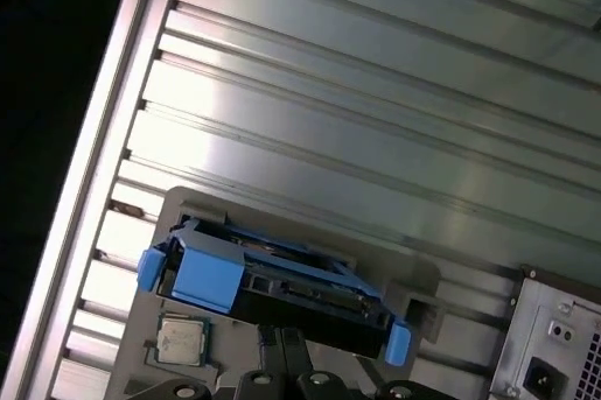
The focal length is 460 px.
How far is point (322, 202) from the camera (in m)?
0.354
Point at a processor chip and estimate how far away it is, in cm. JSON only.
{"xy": [183, 335], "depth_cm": 33.1}
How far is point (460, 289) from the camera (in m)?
0.358
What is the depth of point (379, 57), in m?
0.354
